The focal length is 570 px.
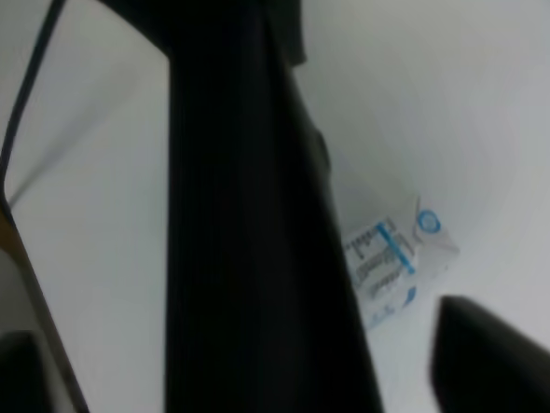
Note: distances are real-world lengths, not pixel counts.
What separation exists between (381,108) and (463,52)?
0.073 metres

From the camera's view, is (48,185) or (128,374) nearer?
(128,374)

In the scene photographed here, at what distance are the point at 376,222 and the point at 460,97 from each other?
0.481 feet

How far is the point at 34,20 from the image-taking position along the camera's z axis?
455 millimetres

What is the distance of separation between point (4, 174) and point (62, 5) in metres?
0.144

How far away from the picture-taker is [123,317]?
36.3 cm

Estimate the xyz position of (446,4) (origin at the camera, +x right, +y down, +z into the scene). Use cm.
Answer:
(12.6, -14.8, 42.5)

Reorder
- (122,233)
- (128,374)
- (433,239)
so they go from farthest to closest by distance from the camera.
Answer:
(122,233) → (128,374) → (433,239)

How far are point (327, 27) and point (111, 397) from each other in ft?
0.967

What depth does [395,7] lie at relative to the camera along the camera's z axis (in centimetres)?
42.9

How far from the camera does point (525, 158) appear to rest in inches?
14.79

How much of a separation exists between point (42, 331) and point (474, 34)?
357 mm

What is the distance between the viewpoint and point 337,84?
0.410 m

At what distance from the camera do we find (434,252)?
29.3cm

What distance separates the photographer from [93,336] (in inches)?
14.19

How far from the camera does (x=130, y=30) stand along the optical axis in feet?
1.452

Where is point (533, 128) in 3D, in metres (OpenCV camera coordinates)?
(0.172, -0.052, 0.383)

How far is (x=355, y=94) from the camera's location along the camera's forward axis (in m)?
0.406

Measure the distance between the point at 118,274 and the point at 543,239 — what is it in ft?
0.886

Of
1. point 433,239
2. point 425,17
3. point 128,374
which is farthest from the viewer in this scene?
point 425,17

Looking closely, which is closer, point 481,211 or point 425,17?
point 481,211

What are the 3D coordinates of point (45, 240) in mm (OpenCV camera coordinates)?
(-153, 23, 387)

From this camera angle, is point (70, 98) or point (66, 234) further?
point (70, 98)
